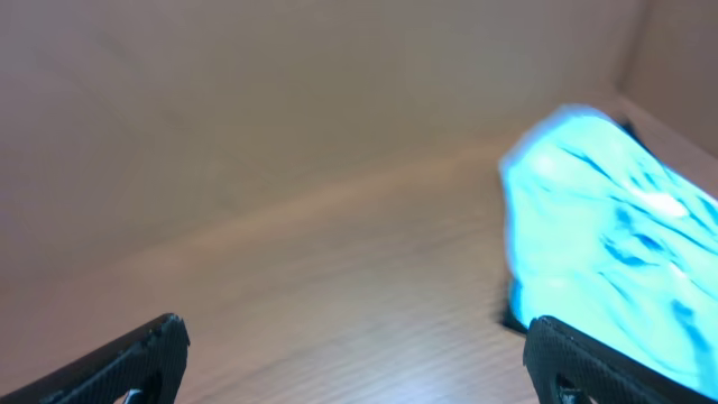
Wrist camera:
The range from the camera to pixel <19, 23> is 13.5 in.
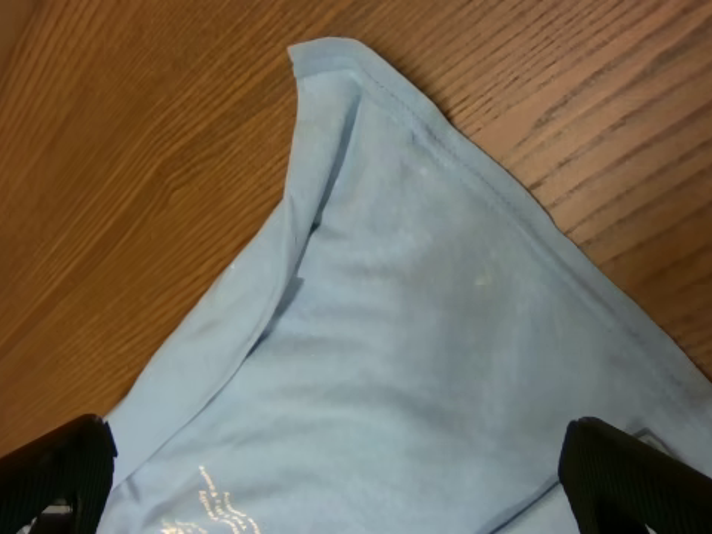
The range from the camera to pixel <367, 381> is 9.5 in.
